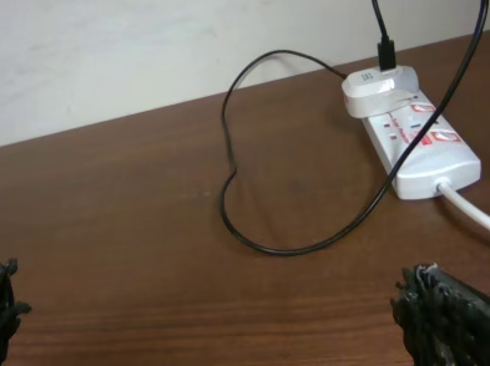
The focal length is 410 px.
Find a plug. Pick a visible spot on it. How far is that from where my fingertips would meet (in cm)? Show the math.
Where the fingertips would meet: pixel (208, 289), depth ≈ 9.5 cm
Plug: pixel (380, 91), depth ≈ 38.5 cm
Ahead = object depth - fingertip depth = 38.5 - 9.5 = 29.0 cm
Right of the fingertips ≈ 16.4 cm
Down from the fingertips ≈ -8.2 cm
Straight-line distance = sqrt(ahead^2 + right^2 + down^2) = sqrt(29.0^2 + 16.4^2 + (-8.2)^2) = 34.3 cm
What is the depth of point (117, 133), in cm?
60.7
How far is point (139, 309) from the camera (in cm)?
31.1
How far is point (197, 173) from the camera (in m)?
0.450
